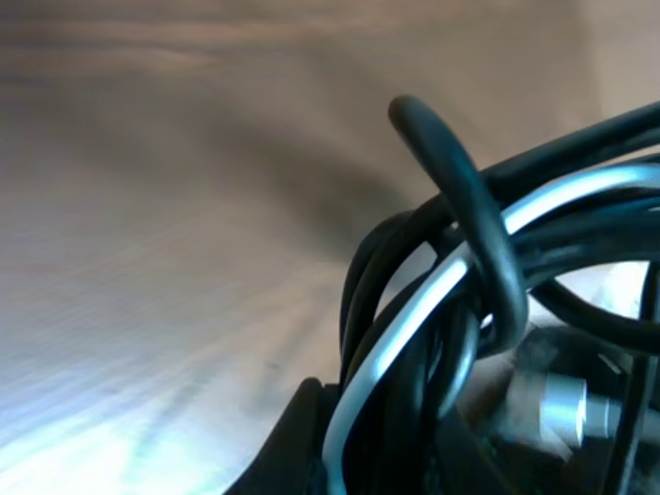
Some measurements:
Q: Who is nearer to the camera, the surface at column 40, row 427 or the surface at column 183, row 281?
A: I'd say the surface at column 40, row 427.
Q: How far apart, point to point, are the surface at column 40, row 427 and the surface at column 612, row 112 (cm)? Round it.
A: Around 82 cm.
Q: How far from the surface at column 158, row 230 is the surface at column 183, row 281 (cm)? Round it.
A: Approximately 3 cm.
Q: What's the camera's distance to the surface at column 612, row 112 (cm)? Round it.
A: 70 cm, roughly.
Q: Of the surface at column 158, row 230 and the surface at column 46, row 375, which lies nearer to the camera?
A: The surface at column 46, row 375 is nearer the lens.
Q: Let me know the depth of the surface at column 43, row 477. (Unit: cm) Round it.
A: Roughly 25 cm.
